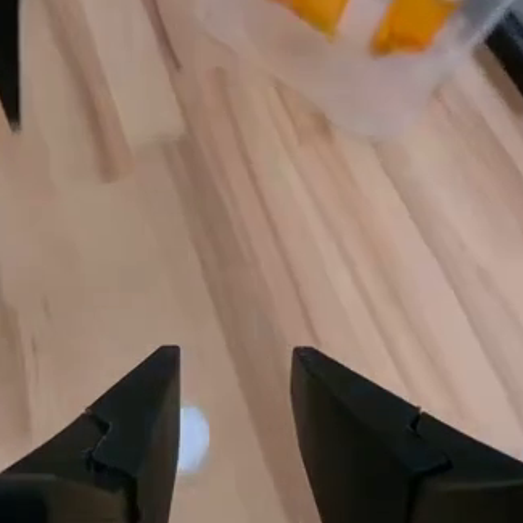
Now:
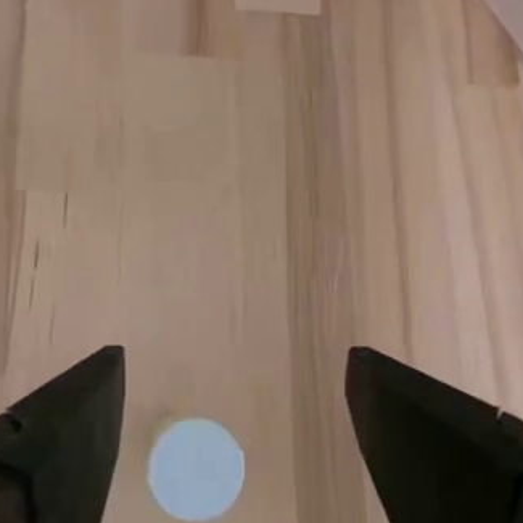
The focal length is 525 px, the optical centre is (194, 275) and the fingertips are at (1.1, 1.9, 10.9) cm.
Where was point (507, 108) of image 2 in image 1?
[331, 157]
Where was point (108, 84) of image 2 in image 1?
[53, 216]
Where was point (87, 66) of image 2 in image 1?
[35, 208]
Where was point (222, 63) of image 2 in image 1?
[128, 182]
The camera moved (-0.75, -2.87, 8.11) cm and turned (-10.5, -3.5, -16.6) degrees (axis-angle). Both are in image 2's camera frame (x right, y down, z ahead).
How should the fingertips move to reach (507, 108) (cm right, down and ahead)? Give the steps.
In image 1: (331, 157)
Lens distortion: small
Without the rotation = (331, 157) rotated by (10.5, 3.5, 16.6) degrees = (419, 102)
Parallax in x = 419 - 507 = -88 px
Pixels from centre = 419 - 194 = 225 px
Depth = (focal length * move right - pixels from centre * move ahead) / parallax = (525 * (-0.75) - 225 * 8.11) / (-88) = (-393.75 - 1824.75) / (-88) = -2218.5 / (-88) = 25.2 cm
Right of the camera ~ 15.2 cm
Down from the camera ~ -8.1 cm
Offset = (right, down, depth) - fingertips = (15.2, -8.1, 25.2) - (1.1, 1.9, 10.9) = (14.1, -10.0, 14.3) cm
Is that point where the fingertips would close? no
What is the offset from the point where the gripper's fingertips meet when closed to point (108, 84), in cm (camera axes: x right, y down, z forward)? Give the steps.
In image 1: (53, 216)
Lens distortion: small
Without the rotation = (53, 216) rotated by (10.5, 3.5, 16.6) degrees = (118, 83)
Parallax in x = 118 - 108 = 10 px
Pixels from centre = 118 - 194 = -76 px
Depth = (focal length * move right - pixels from centre * move ahead) / parallax = (525 * (-0.75) - (-76) * 8.11) / 10 = (-393.75 - (-616.36)) / 10 = 222.61 / 10 = 22.3 cm
Right of the camera = (x - centre x) * depth / focal length = (108 - 194) * 22.3 / 525 = -3.7 cm
Down from the camera = (y - centre y) * depth / focal length = (84 - 275) * 22.3 / 525 = -8.1 cm
Offset = (right, down, depth) - fingertips = (-3.7, -8.1, 22.3) - (1.1, 1.9, 10.9) = (-4.8, -10.0, 11.4) cm
Is that point where the fingertips would close? no
